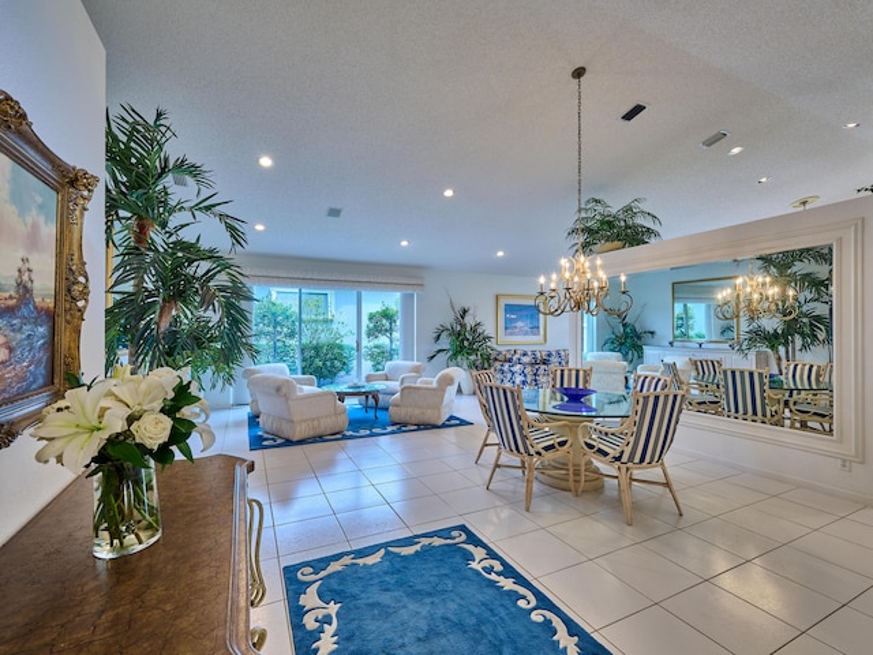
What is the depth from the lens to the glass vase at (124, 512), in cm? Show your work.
Edge pixels: (130, 471), (130, 554)
Physical size across the view ≈ 20.6 cm
Apparent size = 554 - 471 = 83 px
Focal length ≈ 390 px
Depth = focal length × physical size / apparent size = 390 × 20.6 / 83 = 96.8 cm
